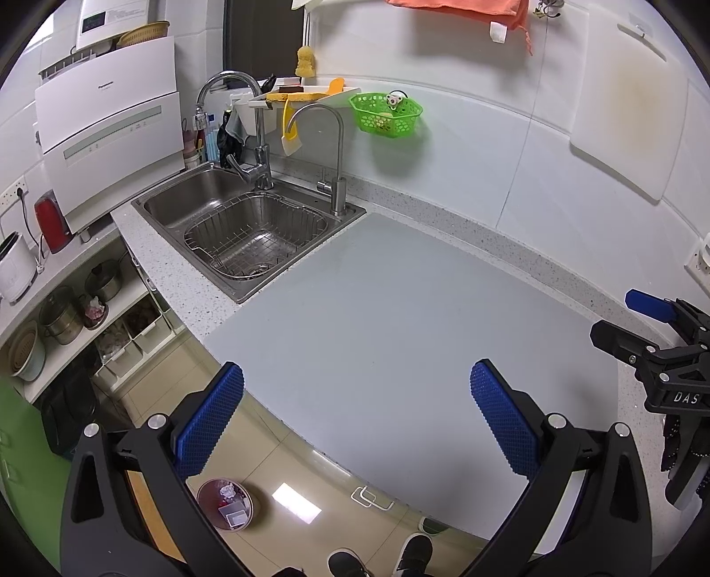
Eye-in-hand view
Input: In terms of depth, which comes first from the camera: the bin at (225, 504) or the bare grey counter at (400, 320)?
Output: The bare grey counter.
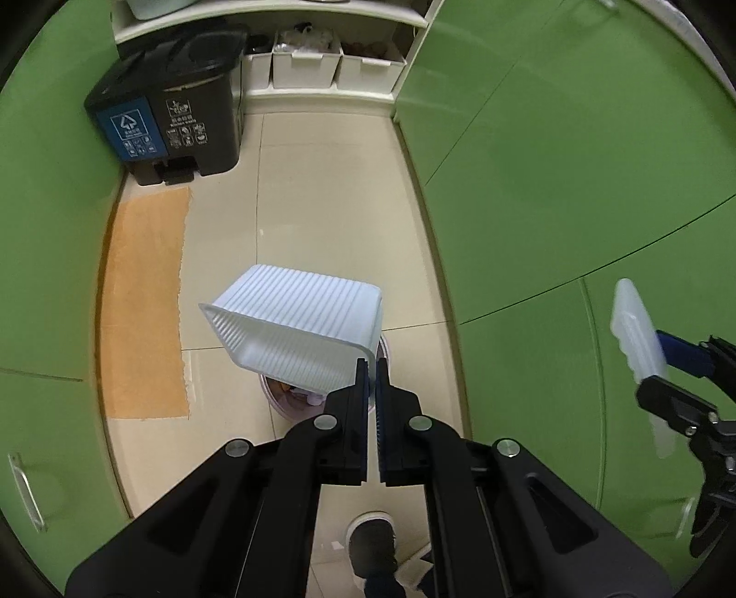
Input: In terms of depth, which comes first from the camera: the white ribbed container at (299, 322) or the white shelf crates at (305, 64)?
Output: The white ribbed container.
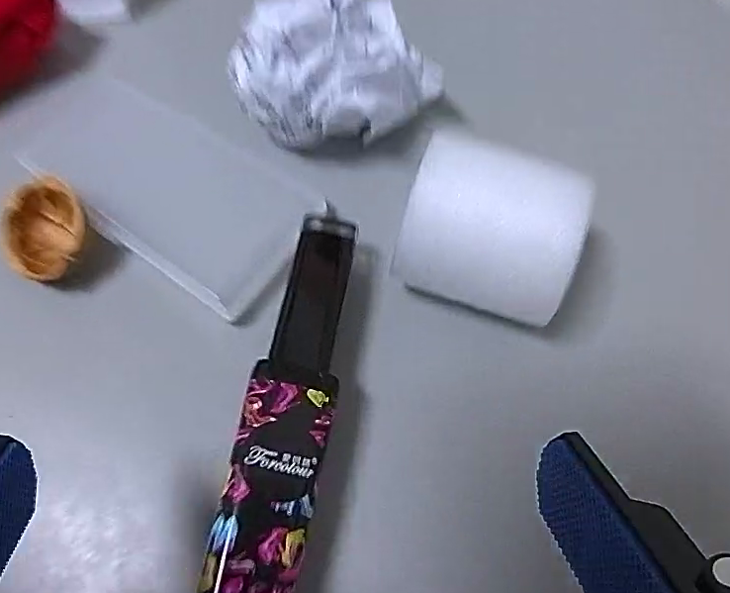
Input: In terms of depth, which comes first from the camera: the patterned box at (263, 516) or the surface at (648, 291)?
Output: The patterned box at (263, 516).
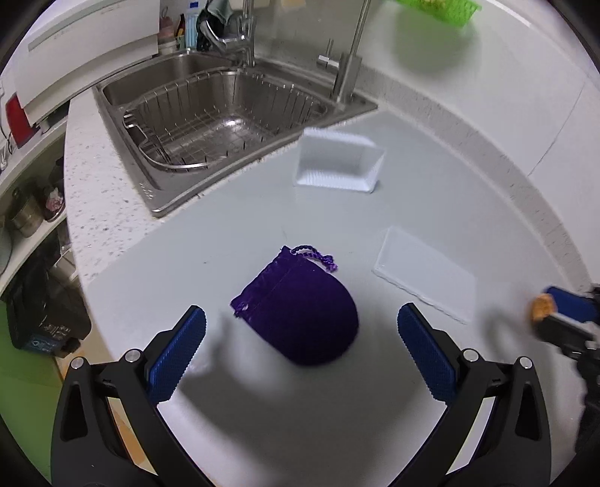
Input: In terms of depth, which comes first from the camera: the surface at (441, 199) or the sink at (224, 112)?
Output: The surface at (441, 199).
